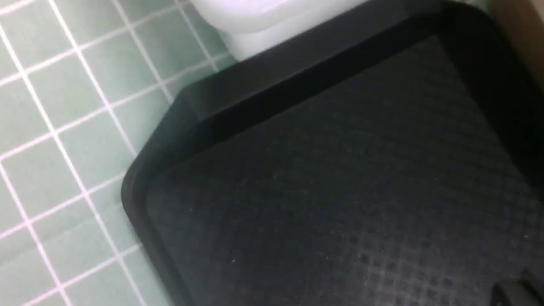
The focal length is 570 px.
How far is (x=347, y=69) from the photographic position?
416 mm

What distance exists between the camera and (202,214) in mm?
392

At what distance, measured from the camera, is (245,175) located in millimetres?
401

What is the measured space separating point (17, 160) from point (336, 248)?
0.22 m

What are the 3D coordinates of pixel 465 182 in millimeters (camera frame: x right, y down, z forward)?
(144, 21, 410)

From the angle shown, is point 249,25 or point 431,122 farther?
point 431,122

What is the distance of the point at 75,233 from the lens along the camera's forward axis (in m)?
0.39

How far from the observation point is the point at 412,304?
38.3cm

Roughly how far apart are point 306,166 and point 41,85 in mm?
192

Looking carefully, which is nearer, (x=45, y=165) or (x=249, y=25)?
(x=249, y=25)

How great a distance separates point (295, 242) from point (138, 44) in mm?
184

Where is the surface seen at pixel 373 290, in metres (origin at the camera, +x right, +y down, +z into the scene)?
(0.070, 0.095, 0.384)

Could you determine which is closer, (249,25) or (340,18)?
(249,25)

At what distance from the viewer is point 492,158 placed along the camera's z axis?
1.363ft

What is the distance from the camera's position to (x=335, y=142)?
0.41 meters

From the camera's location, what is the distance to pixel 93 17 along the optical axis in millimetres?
430

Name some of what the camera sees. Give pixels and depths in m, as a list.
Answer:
- black tray (351, 190): 0.403 m

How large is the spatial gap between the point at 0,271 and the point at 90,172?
0.08 meters
